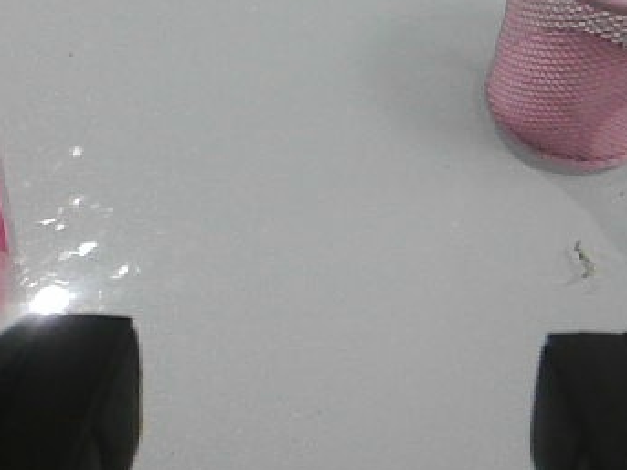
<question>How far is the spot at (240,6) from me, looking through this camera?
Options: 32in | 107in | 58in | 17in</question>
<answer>17in</answer>
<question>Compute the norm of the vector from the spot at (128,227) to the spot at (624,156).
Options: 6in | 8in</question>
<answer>8in</answer>
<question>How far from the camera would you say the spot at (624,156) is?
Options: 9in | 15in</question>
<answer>15in</answer>
